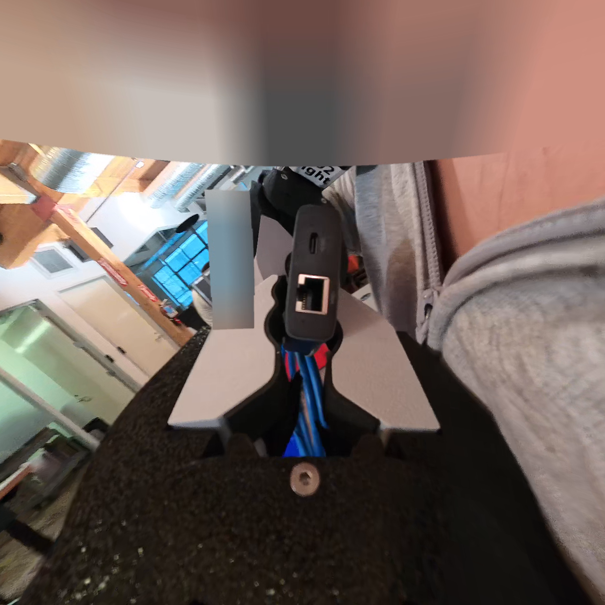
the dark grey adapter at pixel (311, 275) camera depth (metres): 0.1
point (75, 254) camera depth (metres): 4.4
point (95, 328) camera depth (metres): 4.1
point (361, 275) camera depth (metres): 1.3
